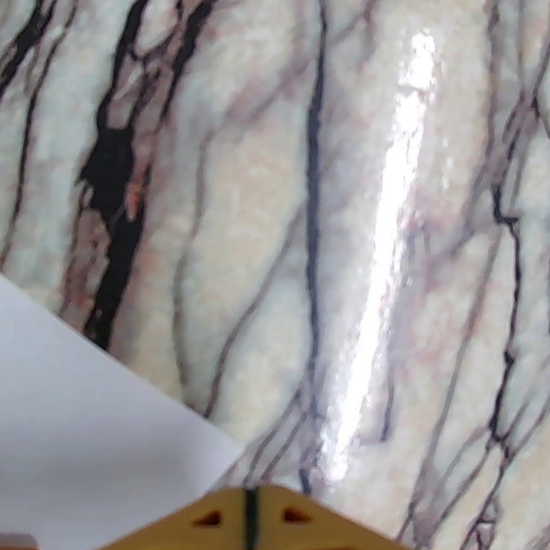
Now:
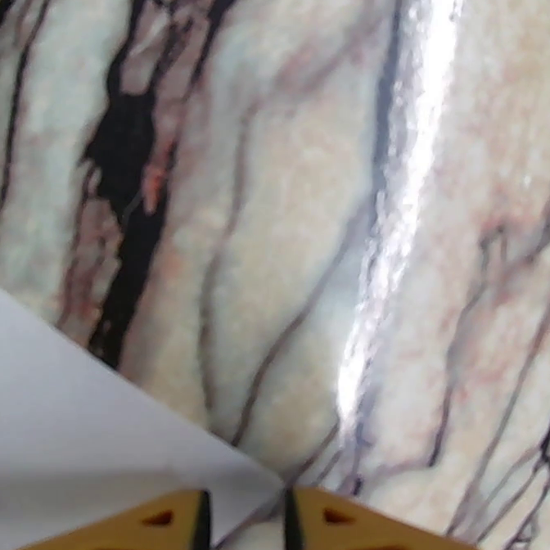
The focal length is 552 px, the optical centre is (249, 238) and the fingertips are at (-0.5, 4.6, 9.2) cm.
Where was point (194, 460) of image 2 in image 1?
[172, 431]
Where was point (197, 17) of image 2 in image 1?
[164, 68]
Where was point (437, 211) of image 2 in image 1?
[364, 213]
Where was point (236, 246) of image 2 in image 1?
[199, 246]
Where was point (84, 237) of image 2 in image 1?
[80, 241]
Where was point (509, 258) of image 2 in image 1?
[433, 251]
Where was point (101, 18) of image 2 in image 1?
[91, 70]
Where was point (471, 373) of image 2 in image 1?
[410, 354]
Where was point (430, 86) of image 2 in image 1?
[352, 112]
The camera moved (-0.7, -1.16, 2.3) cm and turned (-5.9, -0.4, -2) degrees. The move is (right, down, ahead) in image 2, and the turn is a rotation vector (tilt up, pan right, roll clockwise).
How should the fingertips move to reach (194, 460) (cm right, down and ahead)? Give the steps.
Match in image 1: (172, 431)
Lens distortion: small
Without the rotation = (172, 431) rotated by (5.9, 0.4, 2) degrees = (173, 366)
Parallax in y = 366 − 460 = -94 px
Pixels from centre = 366 − 238 = 128 px
Depth = (focal length × move down − pixels from centre × move ahead) ÷ parallax = (552 × (-1.16) − 128 × 2.3) ÷ (-94) = (-640.32 − 294.4) ÷ (-94) = -934.72 ÷ (-94) = 9.9 cm
Right of the camera ≈ -1.1 cm
Down from the camera ≈ 4.3 cm
From the fingertips = (right, down, depth) − fingertips = (-1.1, 4.3, 9.9) − (-0.5, 4.6, 9.2) = (-0.6, -0.3, 0.7) cm
Would closing now pinch that exact spot? maybe
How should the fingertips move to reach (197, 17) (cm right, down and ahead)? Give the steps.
Match in image 1: (164, 68)
Lens distortion: small
Without the rotation = (164, 68) rotated by (5.9, 0.4, 2) degrees = (172, 1)
Parallax in x = 172 − 197 = -25 px
Pixels from centre = 172 − 249 = -77 px
Depth = (focal length × move right − pixels from centre × move ahead) ÷ parallax = (552 × (-0.7) − (-77) × 2.3) ÷ (-25) = (-386.4 − (-177.1)) ÷ (-25) = -209.3 ÷ (-25) = 8.4 cm
Right of the camera ≈ -0.8 cm
Down from the camera ≈ -3.6 cm
From the fingertips = (right, down, depth) − fingertips = (-0.8, -3.6, 8.4) − (-0.5, 4.6, 9.2) = (-0.3, -8.2, -0.8) cm
Would closing now pinch that exact spot? no
